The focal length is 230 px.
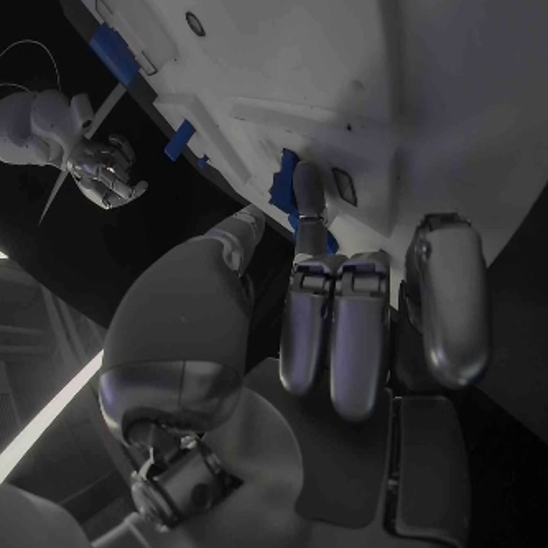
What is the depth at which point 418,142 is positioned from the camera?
0.201 feet

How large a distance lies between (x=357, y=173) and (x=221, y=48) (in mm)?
79

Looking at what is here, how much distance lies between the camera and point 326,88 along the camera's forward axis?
0.063m

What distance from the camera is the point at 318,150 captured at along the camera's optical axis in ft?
0.320

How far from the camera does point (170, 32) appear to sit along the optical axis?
0.104 meters

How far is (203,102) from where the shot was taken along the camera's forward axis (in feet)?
0.566

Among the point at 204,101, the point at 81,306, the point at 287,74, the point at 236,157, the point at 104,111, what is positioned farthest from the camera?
the point at 81,306

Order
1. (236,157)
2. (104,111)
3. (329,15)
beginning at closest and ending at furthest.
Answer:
1. (329,15)
2. (236,157)
3. (104,111)

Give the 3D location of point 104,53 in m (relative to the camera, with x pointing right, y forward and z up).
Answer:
(-0.173, 0.138, 0.169)

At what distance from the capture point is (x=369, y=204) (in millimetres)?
101

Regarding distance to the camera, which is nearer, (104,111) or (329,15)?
(329,15)

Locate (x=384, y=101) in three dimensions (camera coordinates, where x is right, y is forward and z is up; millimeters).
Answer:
(32, 51, 38)

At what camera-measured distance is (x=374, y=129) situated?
7.3 cm

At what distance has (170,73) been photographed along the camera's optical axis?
16.4 cm

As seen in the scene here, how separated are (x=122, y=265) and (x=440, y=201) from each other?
56.61 inches

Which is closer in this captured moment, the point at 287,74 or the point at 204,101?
the point at 287,74

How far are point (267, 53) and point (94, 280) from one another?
148.4cm

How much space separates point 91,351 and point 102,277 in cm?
115.0

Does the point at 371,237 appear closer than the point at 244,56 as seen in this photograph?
No

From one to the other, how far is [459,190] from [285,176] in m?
0.087

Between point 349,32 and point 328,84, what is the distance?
0.021 m

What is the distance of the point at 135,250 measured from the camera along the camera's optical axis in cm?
114.3

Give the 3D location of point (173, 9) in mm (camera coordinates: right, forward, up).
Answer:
(-52, 73, 105)
